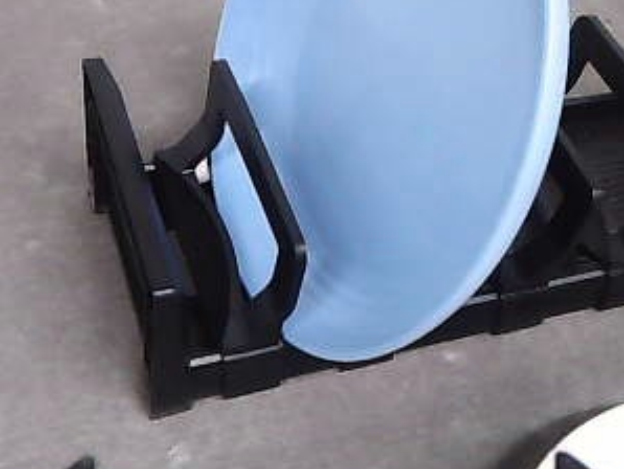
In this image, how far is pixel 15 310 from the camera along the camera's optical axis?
39.3 cm

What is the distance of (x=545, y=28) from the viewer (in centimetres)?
28.0

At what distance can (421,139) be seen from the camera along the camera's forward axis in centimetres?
35.0

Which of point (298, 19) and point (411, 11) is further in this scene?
point (298, 19)

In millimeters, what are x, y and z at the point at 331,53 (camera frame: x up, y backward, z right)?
(76, -400, 8)

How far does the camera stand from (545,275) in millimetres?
405

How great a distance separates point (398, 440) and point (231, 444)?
0.067 metres

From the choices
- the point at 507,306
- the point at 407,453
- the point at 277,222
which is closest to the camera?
the point at 277,222

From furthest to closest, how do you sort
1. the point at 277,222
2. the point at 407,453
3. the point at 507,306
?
the point at 507,306 > the point at 407,453 > the point at 277,222

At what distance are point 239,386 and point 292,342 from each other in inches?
1.17

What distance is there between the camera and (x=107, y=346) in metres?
0.389

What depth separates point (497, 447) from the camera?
1.253 ft

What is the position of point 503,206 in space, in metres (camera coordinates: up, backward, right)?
(0.009, -0.286, 0.058)

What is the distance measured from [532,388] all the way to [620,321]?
6.1cm

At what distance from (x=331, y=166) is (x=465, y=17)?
0.091m

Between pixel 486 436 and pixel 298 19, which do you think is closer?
pixel 486 436

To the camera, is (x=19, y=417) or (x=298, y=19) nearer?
(x=19, y=417)

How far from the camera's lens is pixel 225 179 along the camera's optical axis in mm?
420

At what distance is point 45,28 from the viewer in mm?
509

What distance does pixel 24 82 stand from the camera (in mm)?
481

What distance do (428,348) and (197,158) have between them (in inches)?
5.13

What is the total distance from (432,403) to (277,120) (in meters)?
0.141

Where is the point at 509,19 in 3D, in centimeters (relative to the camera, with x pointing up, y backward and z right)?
(7.0, -31.1, 6.4)
